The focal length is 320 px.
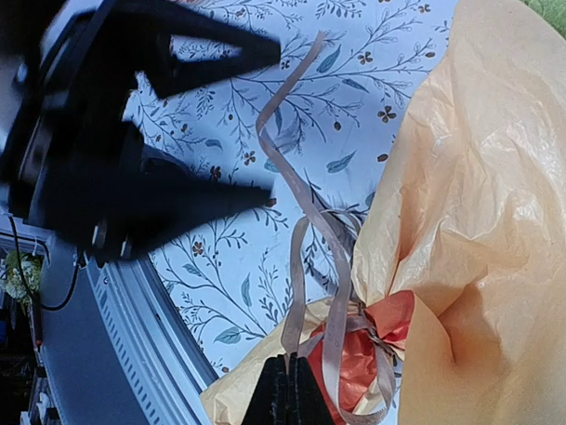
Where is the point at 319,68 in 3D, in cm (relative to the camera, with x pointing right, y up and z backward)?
(3.4, 13.3, -27.2)

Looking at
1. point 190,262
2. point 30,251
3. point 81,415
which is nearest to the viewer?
point 190,262

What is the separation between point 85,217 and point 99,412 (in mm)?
476

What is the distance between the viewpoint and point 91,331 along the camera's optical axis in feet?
1.349

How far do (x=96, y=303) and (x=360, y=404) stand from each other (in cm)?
42.3

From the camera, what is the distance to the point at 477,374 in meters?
0.114

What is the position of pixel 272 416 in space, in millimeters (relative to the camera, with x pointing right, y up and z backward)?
(-2, -47, -63)

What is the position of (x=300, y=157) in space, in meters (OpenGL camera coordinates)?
(0.015, 0.046, -0.262)

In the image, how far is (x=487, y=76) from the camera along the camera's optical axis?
123 millimetres

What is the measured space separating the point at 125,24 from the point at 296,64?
202mm

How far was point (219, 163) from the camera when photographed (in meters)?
0.316

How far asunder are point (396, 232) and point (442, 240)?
29mm

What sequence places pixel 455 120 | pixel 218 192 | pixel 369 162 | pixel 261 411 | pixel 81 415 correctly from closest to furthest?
pixel 261 411
pixel 218 192
pixel 455 120
pixel 369 162
pixel 81 415

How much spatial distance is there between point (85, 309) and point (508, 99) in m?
0.572

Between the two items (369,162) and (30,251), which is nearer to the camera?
(369,162)

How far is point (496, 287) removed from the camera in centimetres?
12.9

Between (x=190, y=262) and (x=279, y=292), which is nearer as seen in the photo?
(x=279, y=292)

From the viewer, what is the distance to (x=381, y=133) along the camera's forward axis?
0.225 meters

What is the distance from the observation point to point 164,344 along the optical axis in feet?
1.012

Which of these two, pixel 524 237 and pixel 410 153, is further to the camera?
pixel 410 153

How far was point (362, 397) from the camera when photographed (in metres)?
0.151

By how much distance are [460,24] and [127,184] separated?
7.14 inches

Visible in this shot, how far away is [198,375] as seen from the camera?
274mm
